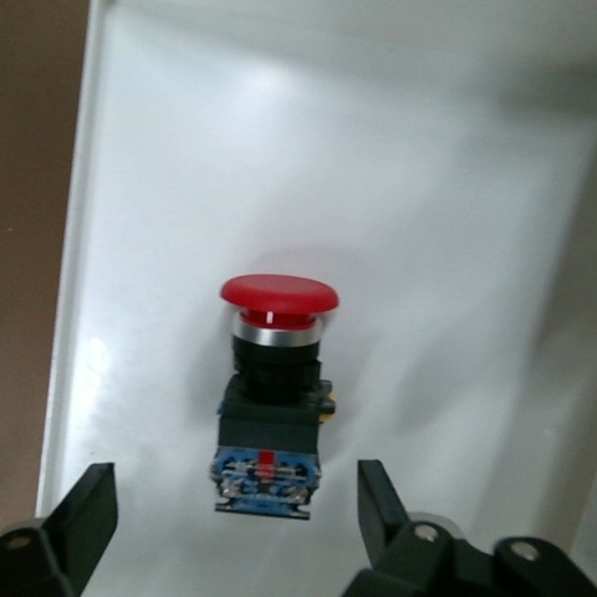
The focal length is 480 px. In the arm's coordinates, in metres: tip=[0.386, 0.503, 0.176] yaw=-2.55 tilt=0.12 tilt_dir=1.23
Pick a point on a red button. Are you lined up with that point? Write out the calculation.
Red button: at (275, 398)
Where the gripper would land: (240, 458)
Error right in the picture ≈ 0.013 m
Error up in the picture ≈ 0.023 m
Picture right, in the arm's axes = (cos(yaw), sin(yaw)) = (cos(-2.55), sin(-2.55)) = (-0.830, -0.558)
Picture up, in the arm's axes = (-sin(yaw), cos(yaw)) = (0.558, -0.830)
Move = error right · picture right + error up · picture up = 0.013 · (-0.830, -0.558) + 0.023 · (0.558, -0.830) = (0.002, -0.026) m
Target = tip + move = (0.386, 0.503) + (0.002, -0.026) = (0.388, 0.477) m
Length of the move = √(0.002² + (-0.026)²) = 0.026 m
Lined up (within 0.02 m)? 0.026 ≥ 0.02, so no
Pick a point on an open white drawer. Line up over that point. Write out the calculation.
Open white drawer: at (452, 224)
Where the gripper would land: (240, 458)
Error right in the picture ≈ 0.083 m
Error up in the picture ≈ 0.082 m
Picture right, in the arm's axes = (cos(yaw), sin(yaw)) = (cos(-2.55), sin(-2.55)) = (-0.830, -0.558)
Picture up, in the arm's axes = (-sin(yaw), cos(yaw)) = (0.558, -0.830)
Move = error right · picture right + error up · picture up = 0.083 · (-0.830, -0.558) + 0.082 · (0.558, -0.830) = (-0.023, -0.114) m
Target = tip + move = (0.386, 0.503) + (-0.023, -0.114) = (0.363, 0.389) m
Length of the move = √((-0.023)² + (-0.114)²) = 0.116 m
Lined up to begin with (within 0.02 m)? 0.116 ≥ 0.02, so no
